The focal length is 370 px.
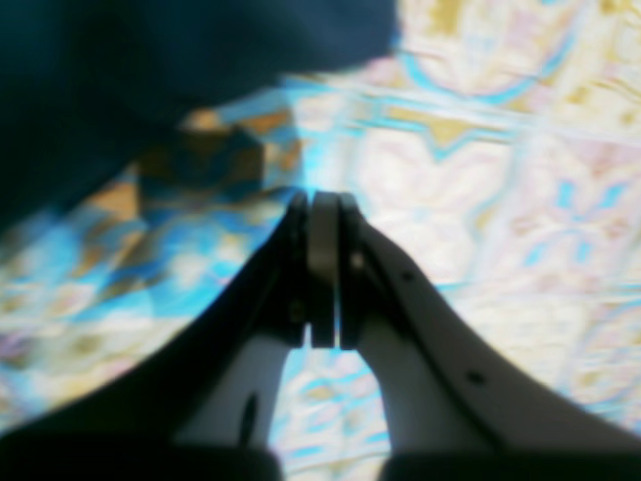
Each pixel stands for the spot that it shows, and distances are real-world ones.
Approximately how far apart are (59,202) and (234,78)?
2.64 inches

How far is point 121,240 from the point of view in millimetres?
125

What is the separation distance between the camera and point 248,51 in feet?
0.373

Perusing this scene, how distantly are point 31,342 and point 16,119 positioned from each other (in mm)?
76

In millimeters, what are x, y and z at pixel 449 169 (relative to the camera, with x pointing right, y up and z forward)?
(53, 29, 148)

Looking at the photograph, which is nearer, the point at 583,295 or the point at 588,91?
the point at 588,91

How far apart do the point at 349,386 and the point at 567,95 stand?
6.42 inches

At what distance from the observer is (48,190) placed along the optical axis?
11.4 cm

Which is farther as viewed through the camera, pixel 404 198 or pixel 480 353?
pixel 404 198

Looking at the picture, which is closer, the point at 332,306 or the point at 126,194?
the point at 332,306

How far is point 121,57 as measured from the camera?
0.346 feet

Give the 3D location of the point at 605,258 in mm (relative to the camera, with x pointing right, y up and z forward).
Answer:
(157, -10, 196)

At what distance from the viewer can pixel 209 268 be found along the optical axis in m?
0.138

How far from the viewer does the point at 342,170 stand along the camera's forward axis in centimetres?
13.6

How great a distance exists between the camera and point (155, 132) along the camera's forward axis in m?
0.115

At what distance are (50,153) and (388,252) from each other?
10.3 cm

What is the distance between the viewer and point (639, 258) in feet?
0.673

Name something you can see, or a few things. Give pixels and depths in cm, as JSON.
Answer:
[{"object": "shirt", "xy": [69, 80], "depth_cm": 10.4}]
